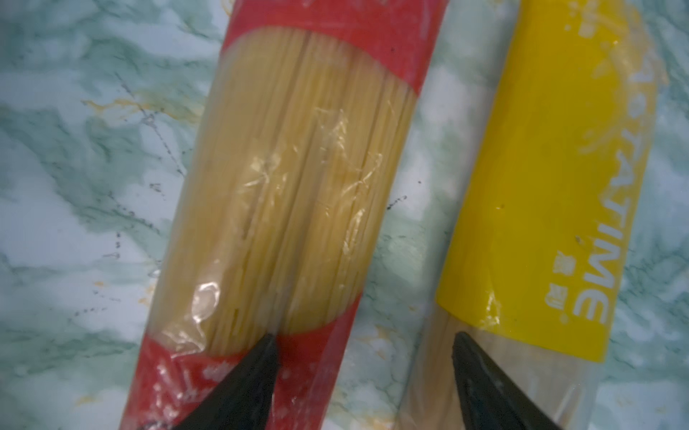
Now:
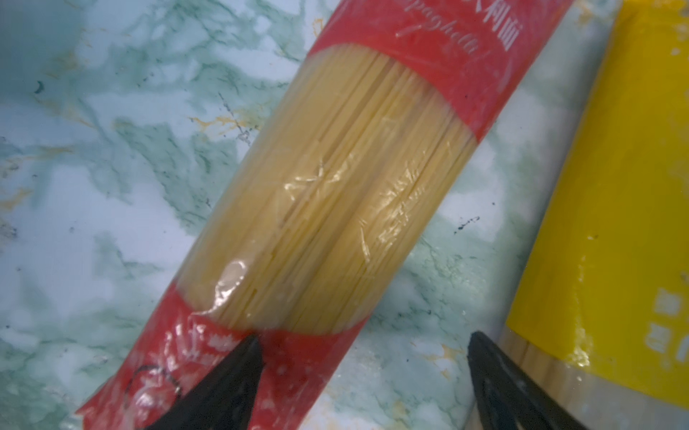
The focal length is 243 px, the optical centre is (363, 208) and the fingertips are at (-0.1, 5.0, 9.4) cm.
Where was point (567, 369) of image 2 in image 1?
[480, 334]
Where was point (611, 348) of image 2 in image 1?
[517, 310]
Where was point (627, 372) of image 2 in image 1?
[531, 331]
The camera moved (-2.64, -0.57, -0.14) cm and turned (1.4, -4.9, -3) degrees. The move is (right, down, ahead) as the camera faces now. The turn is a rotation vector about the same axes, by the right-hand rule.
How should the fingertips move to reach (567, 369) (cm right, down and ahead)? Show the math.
Same point in image 1: (480, 334)
Lens distortion: small
Corrected for the turn = (480, 334) rotated by (-1.4, 4.9, 3) degrees = (501, 355)
Disparity in x = 501 − 567 = -66 px
Pixels from centre = 501 − 363 = 138 px
Depth = (focal length × move right − pixels from centre × move ahead) ÷ disparity = (243 × (-2.64) − 138 × (-0.14)) ÷ (-66) = (-641.52 − (-19.32)) ÷ (-66) = -622.2 ÷ (-66) = 9.4 cm
Right of the camera ≈ 7.9 cm
Down from the camera ≈ 6.0 cm
Offset = (right, down, depth) − fingertips = (7.9, 6.0, 9.4) − (-0.1, 5.0, 9.4) = (8.0, 1.0, 0.0) cm
Between the fingers? no
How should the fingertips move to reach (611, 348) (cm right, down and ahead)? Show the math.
Same point in image 1: (517, 310)
Lens distortion: small
Corrected for the turn = (517, 310) rotated by (-1.4, 4.9, 3) degrees = (544, 333)
Disparity in x = 544 − 611 = -67 px
Pixels from centre = 544 − 363 = 181 px
Depth = (focal length × move right − pixels from centre × move ahead) ÷ disparity = (243 × (-2.64) − 181 × (-0.14)) ÷ (-67) = (-641.52 − (-25.34)) ÷ (-67) = -616.18 ÷ (-67) = 9.2 cm
Right of the camera ≈ 9.4 cm
Down from the camera ≈ 5.1 cm
Offset = (right, down, depth) − fingertips = (9.4, 5.1, 9.2) − (-0.1, 5.0, 9.4) = (9.5, 0.1, -0.2) cm
Between the fingers? no
